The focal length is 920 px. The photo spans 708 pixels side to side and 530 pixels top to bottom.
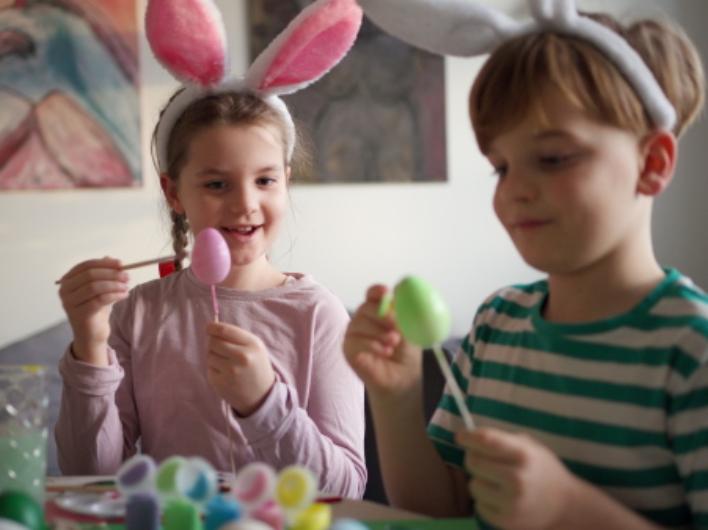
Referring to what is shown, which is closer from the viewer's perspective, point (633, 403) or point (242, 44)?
point (633, 403)

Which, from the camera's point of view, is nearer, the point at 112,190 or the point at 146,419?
the point at 146,419

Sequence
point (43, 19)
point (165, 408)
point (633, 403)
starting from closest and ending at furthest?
1. point (633, 403)
2. point (165, 408)
3. point (43, 19)

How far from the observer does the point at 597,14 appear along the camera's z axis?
1.06 meters

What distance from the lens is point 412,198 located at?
3.52m

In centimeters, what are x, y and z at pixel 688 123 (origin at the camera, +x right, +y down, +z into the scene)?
(38, -16, 105)

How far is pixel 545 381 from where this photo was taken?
3.34ft

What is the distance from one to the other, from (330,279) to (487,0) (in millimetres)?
1242

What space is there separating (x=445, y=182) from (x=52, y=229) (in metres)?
1.46

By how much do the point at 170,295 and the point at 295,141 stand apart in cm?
37

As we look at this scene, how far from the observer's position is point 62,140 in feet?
10.5

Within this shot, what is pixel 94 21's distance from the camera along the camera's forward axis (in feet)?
10.6

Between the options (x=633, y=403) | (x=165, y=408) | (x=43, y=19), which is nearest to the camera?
(x=633, y=403)

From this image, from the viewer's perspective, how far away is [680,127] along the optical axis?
104 cm

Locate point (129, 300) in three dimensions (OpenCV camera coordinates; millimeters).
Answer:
(-404, 64, 1651)

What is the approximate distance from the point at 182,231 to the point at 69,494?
2.70 ft

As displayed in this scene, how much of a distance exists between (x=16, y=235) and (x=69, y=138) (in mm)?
386

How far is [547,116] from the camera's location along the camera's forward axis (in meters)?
0.94

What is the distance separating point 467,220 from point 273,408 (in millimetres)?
2393

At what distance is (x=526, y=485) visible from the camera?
79cm

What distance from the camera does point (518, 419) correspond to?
3.42 feet

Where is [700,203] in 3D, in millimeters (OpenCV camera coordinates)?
(1393, -249, 3716)

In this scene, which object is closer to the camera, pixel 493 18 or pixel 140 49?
pixel 493 18
